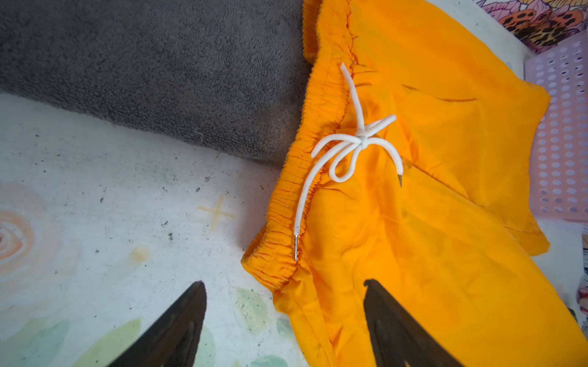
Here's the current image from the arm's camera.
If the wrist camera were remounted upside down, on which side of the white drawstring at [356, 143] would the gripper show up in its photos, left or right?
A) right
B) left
A
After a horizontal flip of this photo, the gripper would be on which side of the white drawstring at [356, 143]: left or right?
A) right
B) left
A
